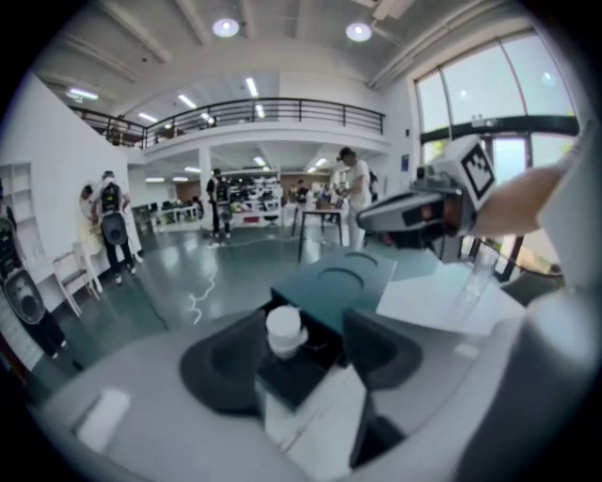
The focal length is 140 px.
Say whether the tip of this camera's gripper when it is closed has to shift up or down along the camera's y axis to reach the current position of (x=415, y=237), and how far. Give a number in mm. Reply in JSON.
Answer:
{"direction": "up", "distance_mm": 58}

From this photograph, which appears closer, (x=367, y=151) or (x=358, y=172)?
(x=358, y=172)

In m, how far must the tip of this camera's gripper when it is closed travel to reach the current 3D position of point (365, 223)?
0.133

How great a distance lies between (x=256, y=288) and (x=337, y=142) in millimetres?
3793

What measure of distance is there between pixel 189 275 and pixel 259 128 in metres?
3.457

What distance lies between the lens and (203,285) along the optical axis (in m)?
1.365

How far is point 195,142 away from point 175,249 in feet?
9.262

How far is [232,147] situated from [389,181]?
482.8 centimetres

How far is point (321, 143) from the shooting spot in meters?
3.303

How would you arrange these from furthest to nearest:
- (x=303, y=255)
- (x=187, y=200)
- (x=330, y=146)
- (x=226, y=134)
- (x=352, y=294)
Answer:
1. (x=187, y=200)
2. (x=330, y=146)
3. (x=226, y=134)
4. (x=303, y=255)
5. (x=352, y=294)

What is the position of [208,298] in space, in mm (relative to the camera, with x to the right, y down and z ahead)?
(-917, 567, 1183)

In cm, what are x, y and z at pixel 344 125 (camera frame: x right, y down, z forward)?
(118.5, -321.8, 322.2)

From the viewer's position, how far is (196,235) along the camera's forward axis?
323.5 cm

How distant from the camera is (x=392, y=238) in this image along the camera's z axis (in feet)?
0.665

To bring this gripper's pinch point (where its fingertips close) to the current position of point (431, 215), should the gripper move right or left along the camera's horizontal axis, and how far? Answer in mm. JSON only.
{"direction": "right", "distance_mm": 150}

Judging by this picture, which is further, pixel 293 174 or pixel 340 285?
pixel 293 174

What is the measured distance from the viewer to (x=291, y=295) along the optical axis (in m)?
0.210

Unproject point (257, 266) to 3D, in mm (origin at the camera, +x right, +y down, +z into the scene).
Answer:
(-598, 346, 1823)

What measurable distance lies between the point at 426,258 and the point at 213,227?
4.364m

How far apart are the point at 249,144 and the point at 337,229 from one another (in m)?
3.475

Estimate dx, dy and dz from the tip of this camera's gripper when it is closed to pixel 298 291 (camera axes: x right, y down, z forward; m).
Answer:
(-0.014, 0.027, 0.108)

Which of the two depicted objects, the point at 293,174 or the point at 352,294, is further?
the point at 293,174

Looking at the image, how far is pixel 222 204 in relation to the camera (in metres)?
2.663

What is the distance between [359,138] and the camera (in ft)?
10.444

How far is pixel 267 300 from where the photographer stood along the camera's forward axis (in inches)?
48.51

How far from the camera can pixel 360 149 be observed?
12.437ft

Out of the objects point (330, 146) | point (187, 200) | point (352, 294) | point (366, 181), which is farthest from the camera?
point (187, 200)
